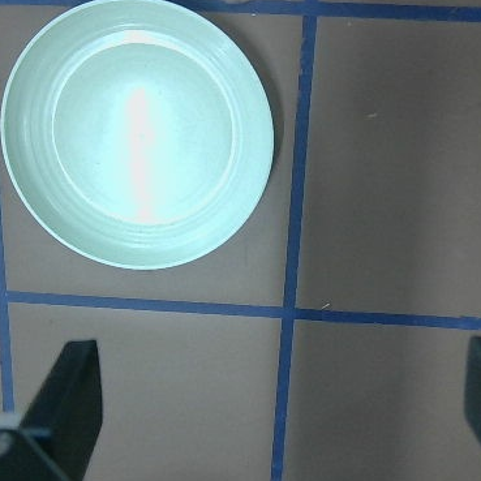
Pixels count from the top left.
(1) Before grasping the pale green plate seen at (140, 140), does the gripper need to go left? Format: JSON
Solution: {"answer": true}
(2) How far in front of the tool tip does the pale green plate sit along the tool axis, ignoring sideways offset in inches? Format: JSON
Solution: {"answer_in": 12.0}
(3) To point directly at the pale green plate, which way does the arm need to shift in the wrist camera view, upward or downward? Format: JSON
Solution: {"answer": "up"}
